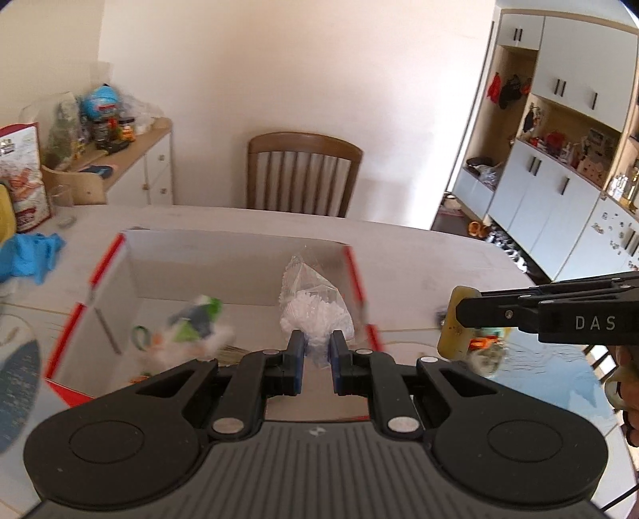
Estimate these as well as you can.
Looking through the camera, the spot at pixel (180, 145) is about 1.06 metres away.
The z-distance from the camera to the spot at pixel (510, 86) is 2.16 metres.
The straight-line distance between the spot at pixel (520, 168) and the spot at pixel (510, 86) is 1.04 metres.
Going straight from the spot at pixel (180, 145) to the spot at pixel (367, 205) covers 0.89 metres.
The depth of the spot at pixel (90, 183) is 0.51 metres.
